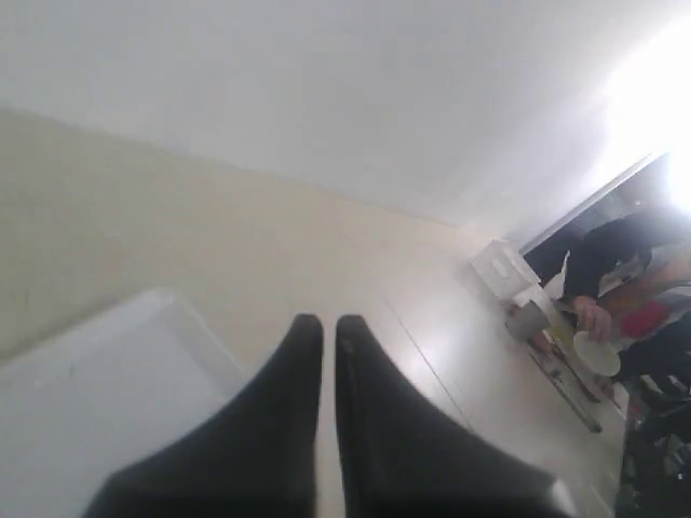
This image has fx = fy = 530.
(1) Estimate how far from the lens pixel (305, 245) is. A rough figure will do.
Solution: That's 0.76 m.
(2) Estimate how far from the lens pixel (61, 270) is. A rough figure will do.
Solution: That's 0.42 m.
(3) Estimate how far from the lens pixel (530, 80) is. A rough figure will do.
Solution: That's 1.04 m.
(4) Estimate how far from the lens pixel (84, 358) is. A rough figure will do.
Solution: That's 0.38 m.
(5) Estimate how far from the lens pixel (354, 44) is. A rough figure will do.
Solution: That's 0.67 m.
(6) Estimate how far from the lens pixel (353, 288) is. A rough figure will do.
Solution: That's 0.78 m.
